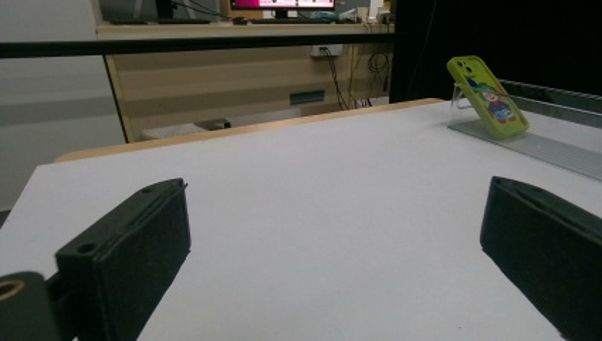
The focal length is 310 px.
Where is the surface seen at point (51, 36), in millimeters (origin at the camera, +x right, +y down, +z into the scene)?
(-881, -473, 1076)

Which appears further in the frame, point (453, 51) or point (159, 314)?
point (453, 51)

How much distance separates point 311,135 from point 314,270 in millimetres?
285

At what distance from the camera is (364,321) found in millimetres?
189

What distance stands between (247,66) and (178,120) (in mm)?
418

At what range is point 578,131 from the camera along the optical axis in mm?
380

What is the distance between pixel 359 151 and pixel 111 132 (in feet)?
4.151

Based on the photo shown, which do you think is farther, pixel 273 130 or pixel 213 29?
pixel 213 29

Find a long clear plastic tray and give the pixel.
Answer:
[540, 142]

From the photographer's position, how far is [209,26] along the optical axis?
1348 mm

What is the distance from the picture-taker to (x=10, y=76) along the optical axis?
1087 mm

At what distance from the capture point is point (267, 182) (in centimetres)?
34.6

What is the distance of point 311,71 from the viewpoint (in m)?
1.639

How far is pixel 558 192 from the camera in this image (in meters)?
0.328

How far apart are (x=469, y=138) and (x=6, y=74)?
146.4 centimetres

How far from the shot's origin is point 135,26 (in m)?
1.220

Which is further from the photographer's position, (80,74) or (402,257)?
(80,74)

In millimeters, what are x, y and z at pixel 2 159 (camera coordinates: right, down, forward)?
(-1144, -41, 1168)

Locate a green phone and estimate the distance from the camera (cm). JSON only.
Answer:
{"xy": [486, 97], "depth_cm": 46.5}
